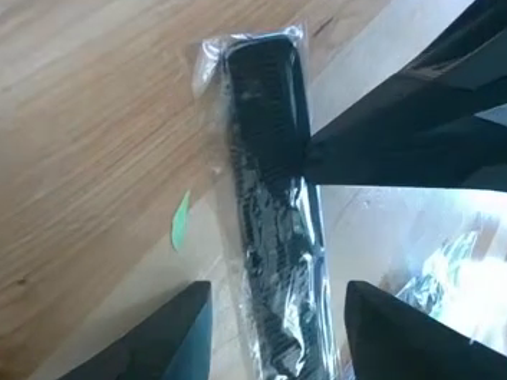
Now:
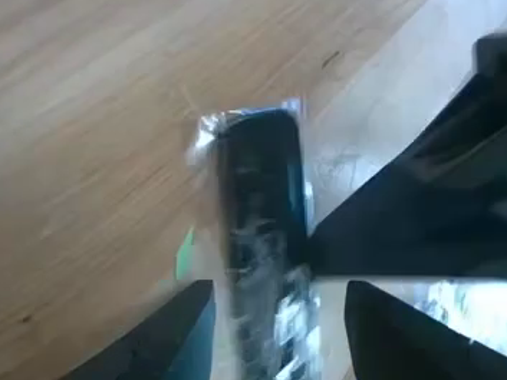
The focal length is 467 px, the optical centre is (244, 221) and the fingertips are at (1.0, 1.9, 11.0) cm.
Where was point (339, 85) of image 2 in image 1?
[334, 52]
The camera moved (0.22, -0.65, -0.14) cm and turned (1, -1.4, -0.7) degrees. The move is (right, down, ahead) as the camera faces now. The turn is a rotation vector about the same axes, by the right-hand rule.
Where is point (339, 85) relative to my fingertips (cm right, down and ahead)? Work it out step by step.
Same point in image 1: (334, 52)
Lens distortion: small
Without the rotation = (334, 52) rotated by (-1, 1.4, 0.7) degrees = (347, 62)
Disparity in y = 62 − 85 = -23 px
Pixels from centre = 62 − 221 = -159 px
Depth = (focal length × move down − pixels from centre × move ahead) / disparity = (467 × (-0.65) − (-159) × (-0.14)) / (-23) = (-303.55 − 22.26) / (-23) = -325.81 / (-23) = 14.2 cm
Right of the camera = (x − centre x) × depth / focal length = (339 − 244) × 14.2 / 467 = 2.9 cm
Down from the camera = (y − centre y) × depth / focal length = (85 − 221) × 14.2 / 467 = -4.1 cm
Offset = (right, down, depth) − fingertips = (2.9, -4.1, 14.2) − (1.0, 1.9, 11.0) = (1.9, -6.0, 3.2) cm
Between the fingers? no
